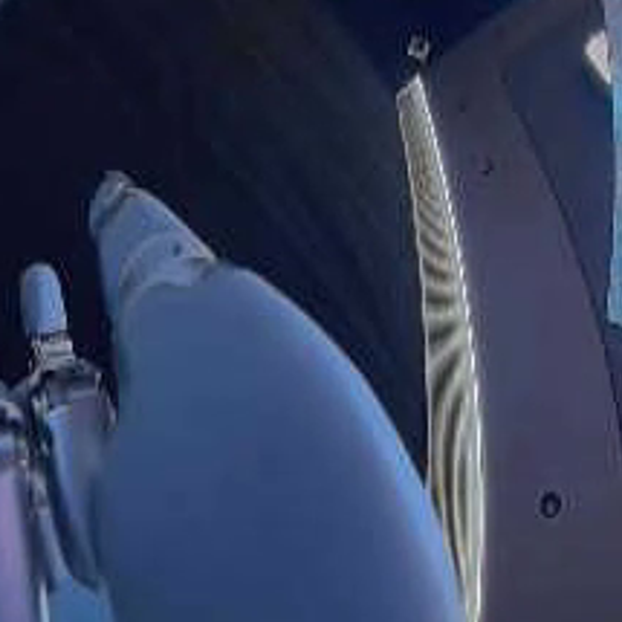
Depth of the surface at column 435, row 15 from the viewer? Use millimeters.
I'd say 2582 mm.
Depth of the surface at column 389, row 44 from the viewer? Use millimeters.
I'd say 2787 mm.
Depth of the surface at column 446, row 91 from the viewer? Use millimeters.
I'd say 2569 mm.
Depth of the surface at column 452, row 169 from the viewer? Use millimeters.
I'd say 2281 mm.
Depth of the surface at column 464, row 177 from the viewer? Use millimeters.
I'd say 2198 mm.
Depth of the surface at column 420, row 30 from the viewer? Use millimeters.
I'd say 2673 mm.
